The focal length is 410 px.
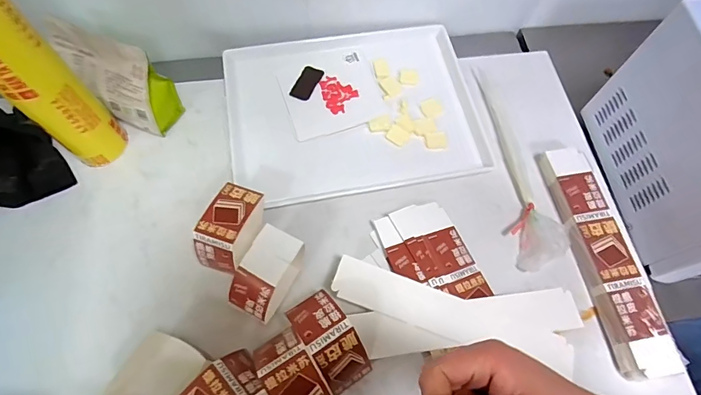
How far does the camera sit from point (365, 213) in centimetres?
67.1

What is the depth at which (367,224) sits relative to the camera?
66.3 cm

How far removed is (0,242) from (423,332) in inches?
25.25

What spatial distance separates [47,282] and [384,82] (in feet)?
2.071

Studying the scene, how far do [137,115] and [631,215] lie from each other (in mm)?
813

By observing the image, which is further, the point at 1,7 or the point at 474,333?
the point at 474,333

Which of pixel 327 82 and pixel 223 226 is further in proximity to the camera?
pixel 327 82

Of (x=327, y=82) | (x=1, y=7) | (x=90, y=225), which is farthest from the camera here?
(x=327, y=82)

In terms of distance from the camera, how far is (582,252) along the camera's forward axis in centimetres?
62.8

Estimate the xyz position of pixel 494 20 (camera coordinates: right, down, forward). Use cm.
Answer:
(29.9, -36.9, 86.2)

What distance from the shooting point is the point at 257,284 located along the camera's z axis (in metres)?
0.549

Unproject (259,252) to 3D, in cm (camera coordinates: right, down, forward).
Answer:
(-12.3, 7.4, 56.0)

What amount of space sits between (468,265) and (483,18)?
535 mm

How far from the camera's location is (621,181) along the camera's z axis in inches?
26.56

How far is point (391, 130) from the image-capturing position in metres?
0.723

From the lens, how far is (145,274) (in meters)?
0.622

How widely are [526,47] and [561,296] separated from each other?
0.522m

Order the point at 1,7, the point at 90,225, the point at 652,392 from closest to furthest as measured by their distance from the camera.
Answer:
the point at 1,7 → the point at 652,392 → the point at 90,225

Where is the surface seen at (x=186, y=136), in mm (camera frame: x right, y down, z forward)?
(-287, -106, 725)

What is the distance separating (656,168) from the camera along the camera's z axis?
609 millimetres

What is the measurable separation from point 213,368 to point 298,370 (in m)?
0.102

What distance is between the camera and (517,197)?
688 mm
